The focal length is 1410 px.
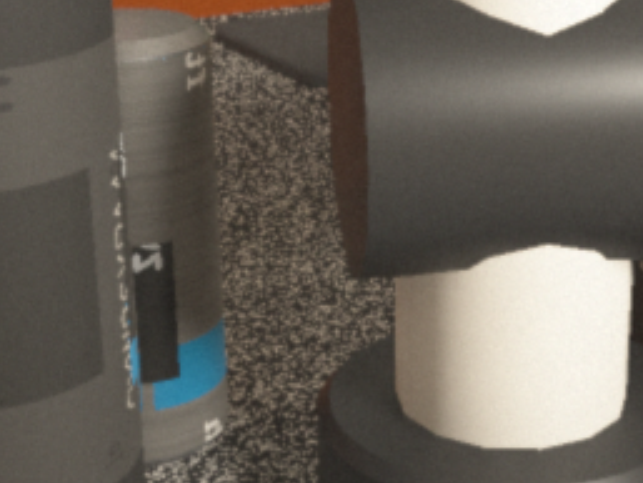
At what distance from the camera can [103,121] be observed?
0.330 metres

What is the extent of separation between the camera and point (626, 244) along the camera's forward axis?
1.177ft

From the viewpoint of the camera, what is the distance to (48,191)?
0.318m

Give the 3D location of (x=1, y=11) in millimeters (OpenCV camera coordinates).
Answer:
(-67, -48, 299)

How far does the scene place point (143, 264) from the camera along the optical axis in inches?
16.33

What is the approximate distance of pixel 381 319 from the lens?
1.769ft

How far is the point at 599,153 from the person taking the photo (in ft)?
1.106

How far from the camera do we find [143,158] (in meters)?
0.403

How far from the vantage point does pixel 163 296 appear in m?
0.420

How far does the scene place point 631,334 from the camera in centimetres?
47.1
